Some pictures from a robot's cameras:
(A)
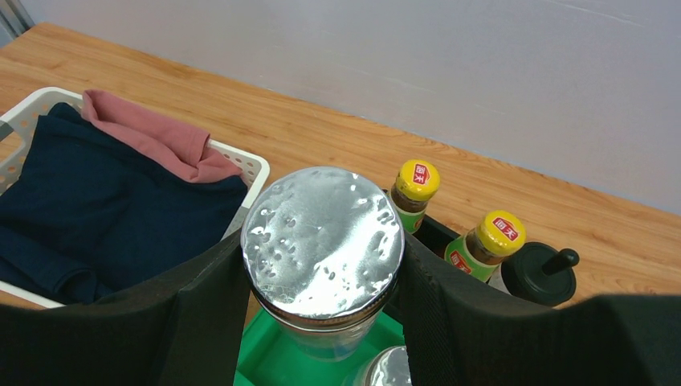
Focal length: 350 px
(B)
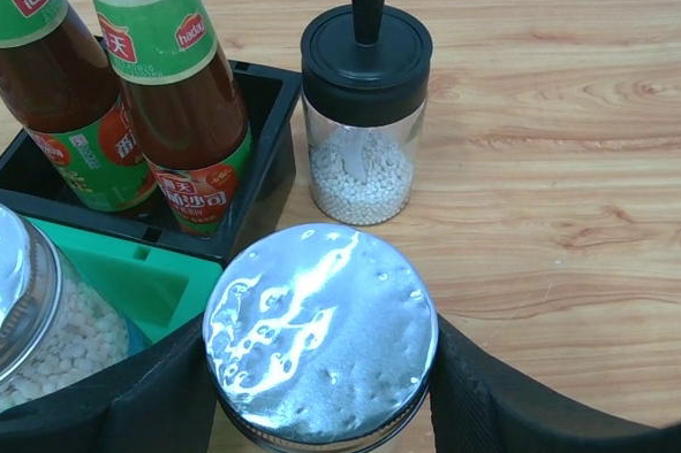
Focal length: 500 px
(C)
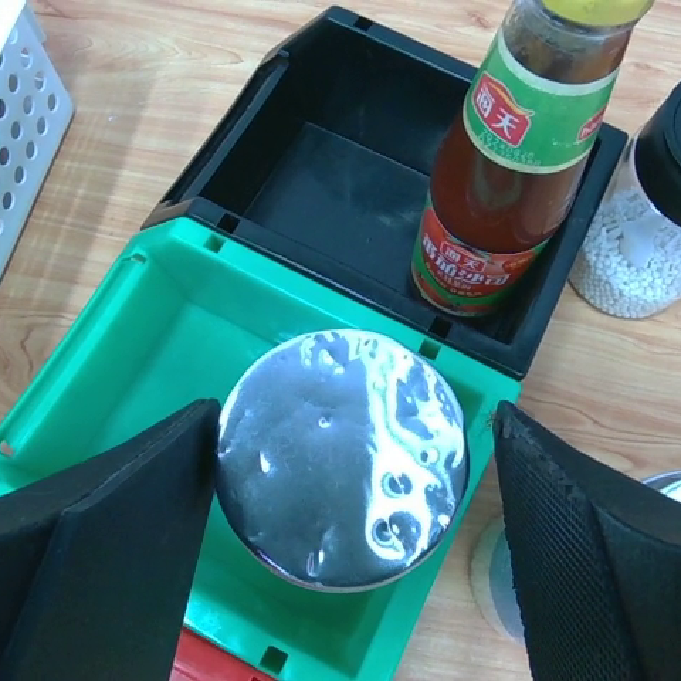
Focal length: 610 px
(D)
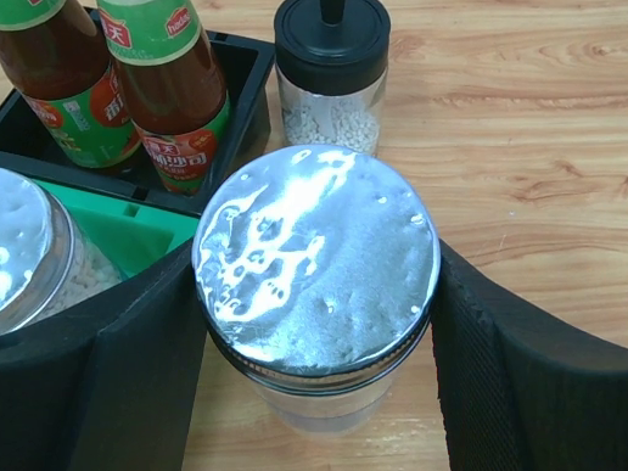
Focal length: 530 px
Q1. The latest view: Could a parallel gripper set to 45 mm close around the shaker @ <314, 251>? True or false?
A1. False

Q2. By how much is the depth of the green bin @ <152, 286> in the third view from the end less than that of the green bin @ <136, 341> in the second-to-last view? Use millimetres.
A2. 53

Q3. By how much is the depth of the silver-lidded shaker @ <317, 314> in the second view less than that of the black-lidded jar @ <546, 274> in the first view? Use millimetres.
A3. 205

